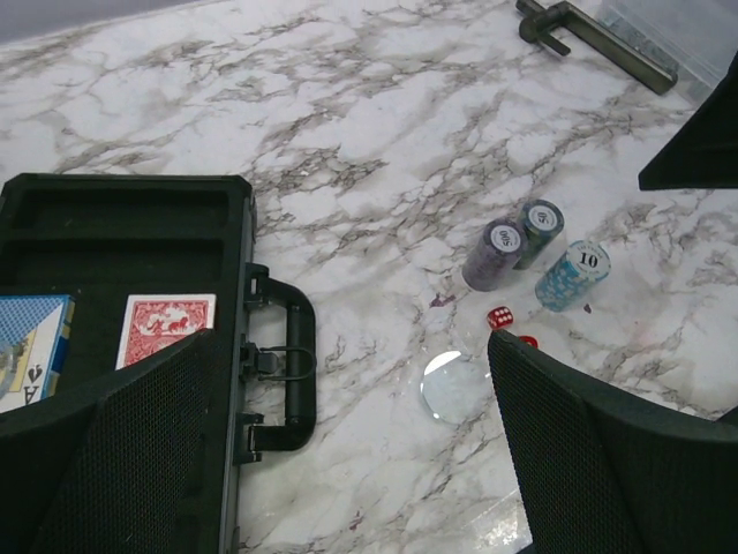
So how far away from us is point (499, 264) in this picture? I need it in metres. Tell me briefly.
Seen from the camera, point (499, 264) lies at a depth of 0.395 m.
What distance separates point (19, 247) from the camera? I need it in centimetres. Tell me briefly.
In this image, the depth of point (19, 247) is roughly 36.5 cm.
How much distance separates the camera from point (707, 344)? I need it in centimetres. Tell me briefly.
Point (707, 344) appears at a camera distance of 43.9 cm.
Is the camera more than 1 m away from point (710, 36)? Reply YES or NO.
NO
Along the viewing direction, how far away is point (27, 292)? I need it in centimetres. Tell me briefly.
The estimated depth of point (27, 292) from the camera is 33.7 cm.
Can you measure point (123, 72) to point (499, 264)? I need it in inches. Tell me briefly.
distance from point (123, 72) to point (499, 264) is roughly 18.9 in
